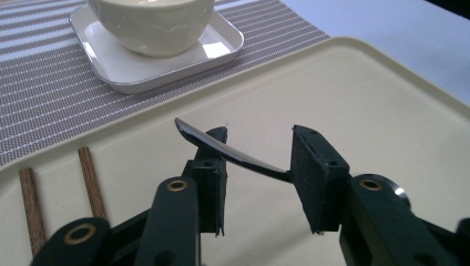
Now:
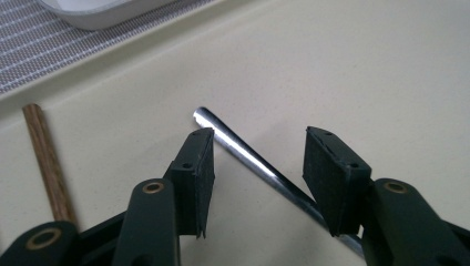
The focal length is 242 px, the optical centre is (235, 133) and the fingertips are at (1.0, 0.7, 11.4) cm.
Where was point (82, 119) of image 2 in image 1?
[120, 159]
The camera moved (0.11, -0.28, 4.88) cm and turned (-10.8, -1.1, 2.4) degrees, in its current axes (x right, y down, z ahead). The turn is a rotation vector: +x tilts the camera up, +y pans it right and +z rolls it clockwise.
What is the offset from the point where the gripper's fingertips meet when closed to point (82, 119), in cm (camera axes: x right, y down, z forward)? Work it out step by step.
Match in image 1: (120, 159)
Lens distortion: small
Corrected for the turn = (120, 159) rotated by (10.8, 1.1, -2.4) degrees = (126, 118)
Disparity in x = 126 - 82 = 44 px
Pixels from centre = 126 - 235 = -109 px
Depth = (focal length × move right - pixels from centre × move ahead) / disparity = (242 × 0.11 - (-109) × 4.88) / 44 = (26.62 - (-531.92)) / 44 = 558.54 / 44 = 12.7 cm
Right of the camera = (x - centre x) × depth / focal length = (82 - 235) × 12.7 / 242 = -8.0 cm
Down from the camera = (y - centre y) × depth / focal length = (119 - 133) × 12.7 / 242 = -0.7 cm
Offset = (right, down, depth) - fingertips = (-8.0, -0.7, 12.7) - (1.0, 0.7, 11.4) = (-9.0, -1.4, 1.3) cm
Between the fingers? no
